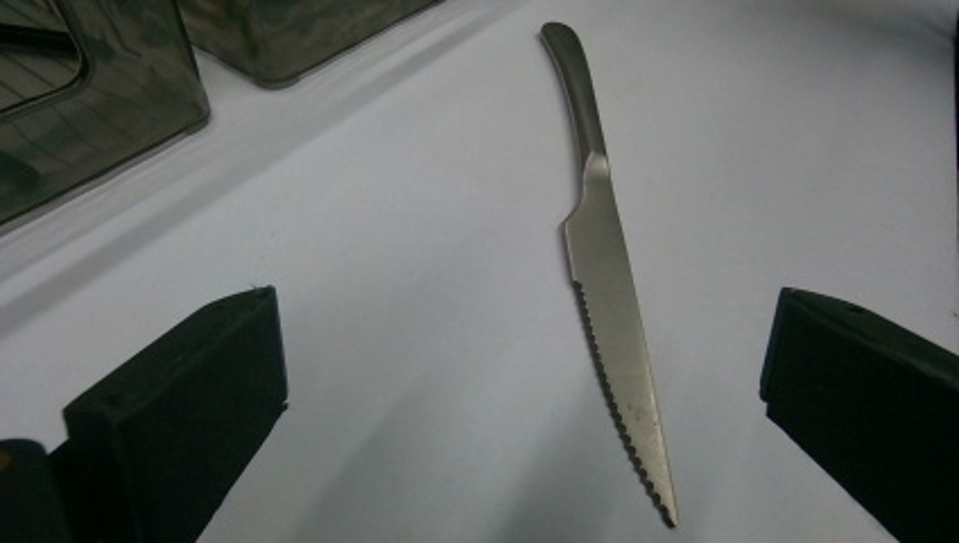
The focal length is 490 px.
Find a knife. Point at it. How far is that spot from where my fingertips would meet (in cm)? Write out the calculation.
Where the fingertips would meet: at (521, 304), depth ≈ 11.4 cm
Knife: at (598, 254), depth ≈ 16.7 cm
Ahead = object depth - fingertip depth = 16.7 - 11.4 = 5.3 cm
Right of the fingertips ≈ 3.1 cm
Down from the fingertips ≈ -1.3 cm
Total distance = √(ahead² + right² + down²) = √(5.3² + 3.1² + (-1.3)²) = 6.3 cm
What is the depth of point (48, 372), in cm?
12.3
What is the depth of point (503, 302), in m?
0.15
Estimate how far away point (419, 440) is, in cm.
12.6
